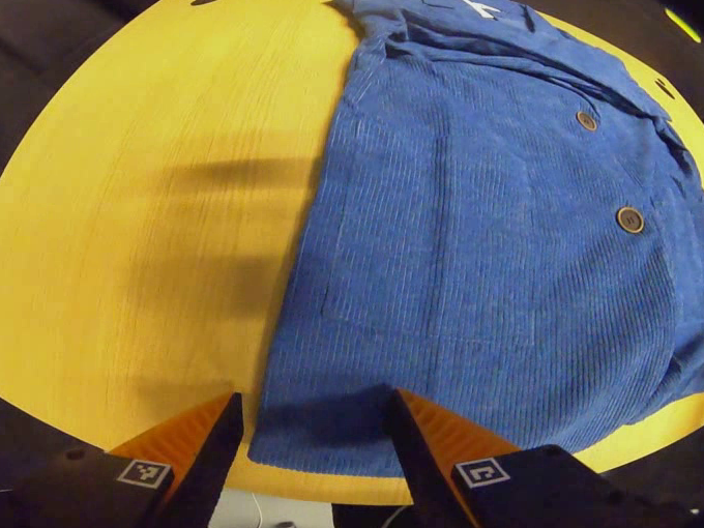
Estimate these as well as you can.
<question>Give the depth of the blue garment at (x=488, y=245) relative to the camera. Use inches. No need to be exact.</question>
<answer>about 7 in</answer>
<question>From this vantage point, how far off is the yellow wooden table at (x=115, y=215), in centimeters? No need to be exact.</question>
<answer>about 19 cm</answer>
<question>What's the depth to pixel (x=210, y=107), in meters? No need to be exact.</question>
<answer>about 0.22 m</answer>
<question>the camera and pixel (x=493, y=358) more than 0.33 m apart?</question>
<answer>no</answer>
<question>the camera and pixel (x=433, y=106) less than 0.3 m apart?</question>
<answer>yes</answer>
